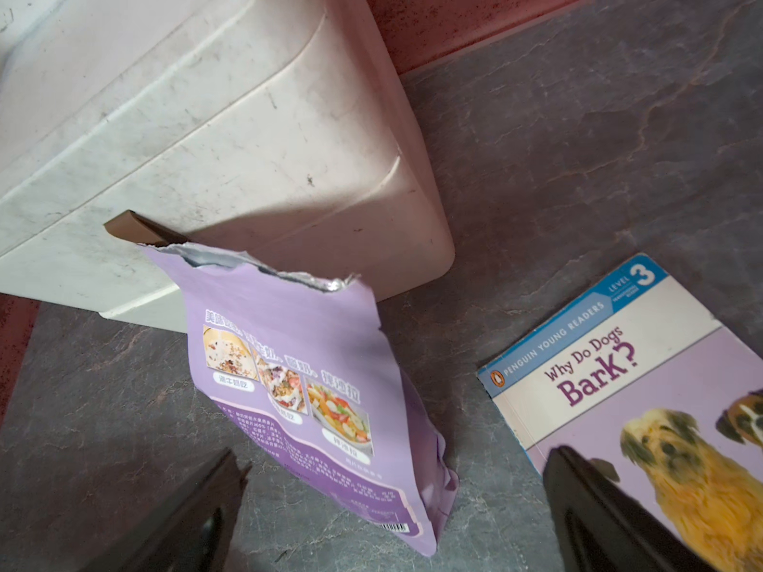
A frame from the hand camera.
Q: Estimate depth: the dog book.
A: 0.23 m.
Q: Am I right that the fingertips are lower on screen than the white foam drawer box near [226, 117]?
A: Yes.
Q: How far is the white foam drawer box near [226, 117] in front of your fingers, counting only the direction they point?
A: 0.08 m.
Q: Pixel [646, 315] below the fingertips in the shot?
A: No.
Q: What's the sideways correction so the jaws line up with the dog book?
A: Right 0.17 m.
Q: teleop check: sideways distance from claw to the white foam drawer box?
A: Left 0.07 m.
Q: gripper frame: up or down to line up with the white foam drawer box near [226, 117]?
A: Up.
